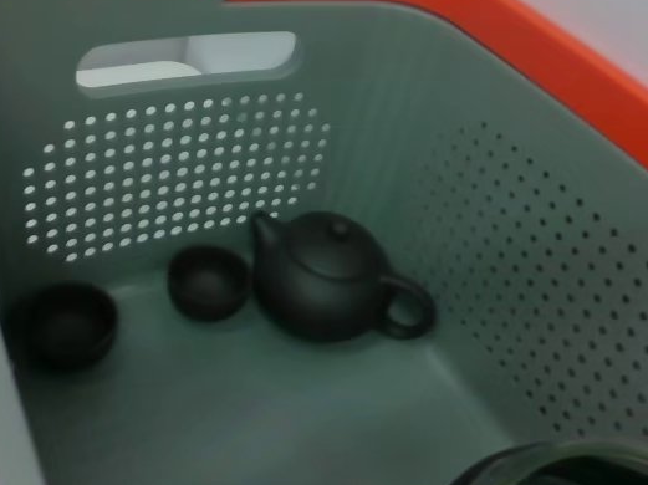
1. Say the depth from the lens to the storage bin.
I'd estimate 0.388 metres.
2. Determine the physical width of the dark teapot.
Roughly 0.085 metres.
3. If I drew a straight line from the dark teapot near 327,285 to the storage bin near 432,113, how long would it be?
They're about 0.107 metres apart.
